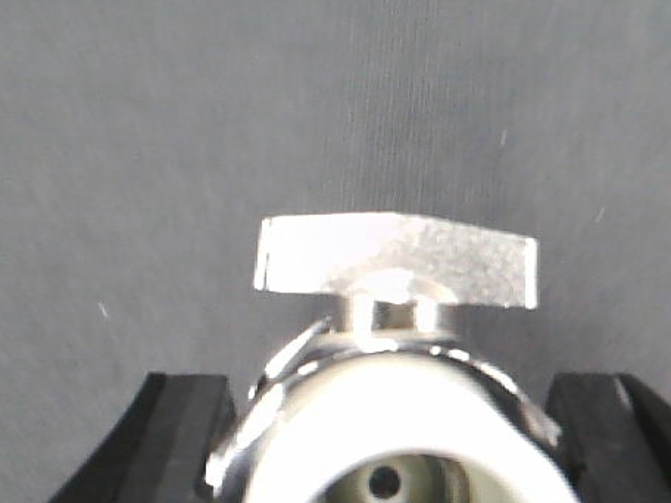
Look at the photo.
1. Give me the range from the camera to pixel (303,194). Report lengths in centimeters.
About 29.9 centimeters
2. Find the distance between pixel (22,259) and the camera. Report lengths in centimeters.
About 30.1 centimeters
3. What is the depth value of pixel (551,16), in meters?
About 0.320 meters
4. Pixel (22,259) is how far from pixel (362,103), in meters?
About 0.151 meters
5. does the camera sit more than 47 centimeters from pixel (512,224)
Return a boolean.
False
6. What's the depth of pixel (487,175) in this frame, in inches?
About 11.7 inches
